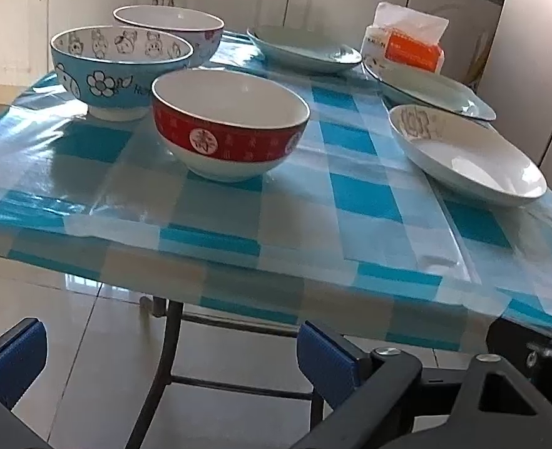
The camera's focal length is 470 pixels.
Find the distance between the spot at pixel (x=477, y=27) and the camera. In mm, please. Its depth is about 1520 millimetres.
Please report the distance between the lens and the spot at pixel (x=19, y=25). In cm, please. The spot at pixel (x=19, y=25) sits about 144.2 centimetres away.
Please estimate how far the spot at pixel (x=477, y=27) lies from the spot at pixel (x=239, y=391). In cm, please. roughly 148.6 centimetres
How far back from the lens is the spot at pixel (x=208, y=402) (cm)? The spot at pixel (x=208, y=402) sits about 79.2 centimetres away.
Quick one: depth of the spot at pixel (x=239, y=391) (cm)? That's 81.7 centimetres.
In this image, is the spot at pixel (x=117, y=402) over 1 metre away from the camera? nope
